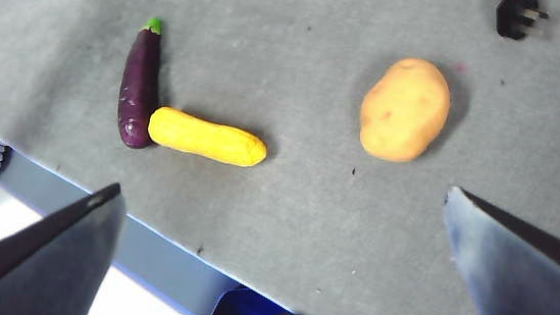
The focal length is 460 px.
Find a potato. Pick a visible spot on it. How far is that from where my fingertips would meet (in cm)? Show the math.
Where the fingertips would meet: at (286, 195), depth ≈ 13.4 cm
Potato: at (404, 110), depth ≈ 36.2 cm
Forward = object depth − fingertip depth = 36.2 − 13.4 = 22.8 cm
Right of the fingertips ≈ 9.3 cm
Down from the fingertips ≈ -2.3 cm
Distance = √(forward² + right² + down²) = √(22.8² + 9.3² + (-2.3)²) = 24.7 cm
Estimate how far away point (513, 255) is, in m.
0.10
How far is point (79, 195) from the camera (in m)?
0.52
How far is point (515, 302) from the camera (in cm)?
10.0
